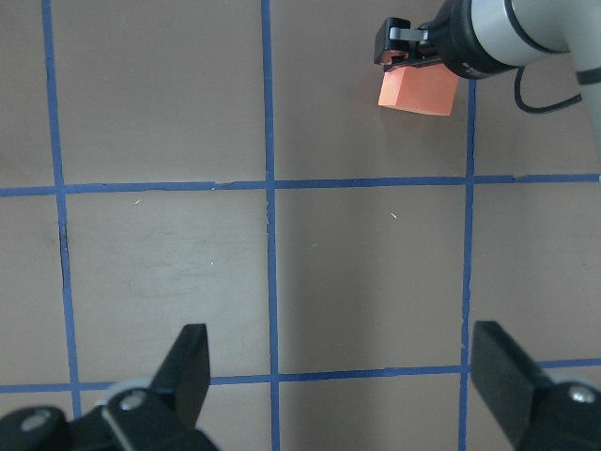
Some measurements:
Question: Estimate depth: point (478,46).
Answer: 31.0 centimeters.

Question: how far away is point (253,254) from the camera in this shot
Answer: 52.4 centimeters.

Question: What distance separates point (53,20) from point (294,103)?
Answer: 27.8 centimeters.

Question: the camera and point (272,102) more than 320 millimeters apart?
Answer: Yep.

